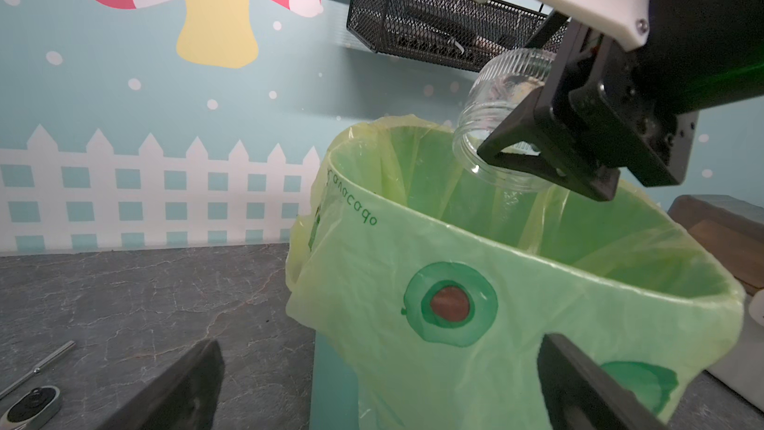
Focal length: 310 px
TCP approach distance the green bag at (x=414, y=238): 52 mm
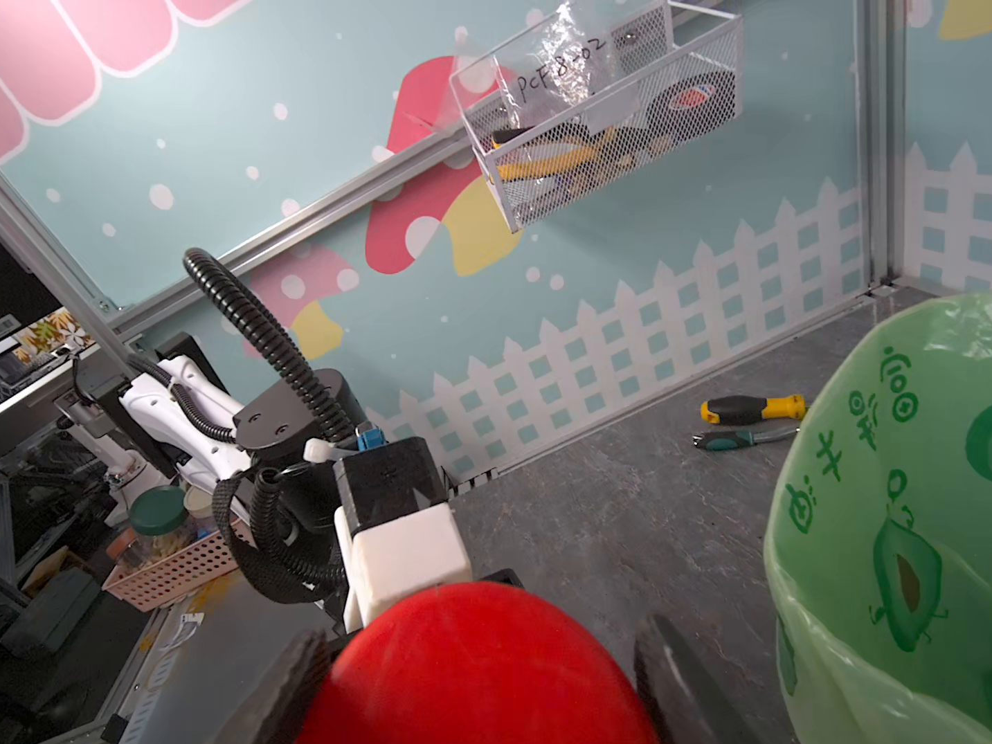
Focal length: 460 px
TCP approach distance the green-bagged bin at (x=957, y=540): 129 mm
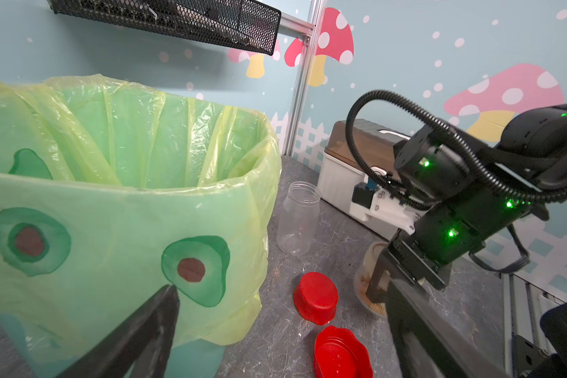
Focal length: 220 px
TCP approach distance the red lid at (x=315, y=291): 172 mm
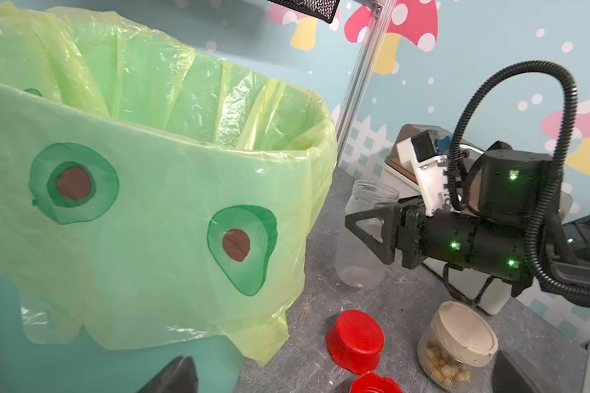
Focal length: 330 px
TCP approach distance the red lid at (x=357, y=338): 217 mm
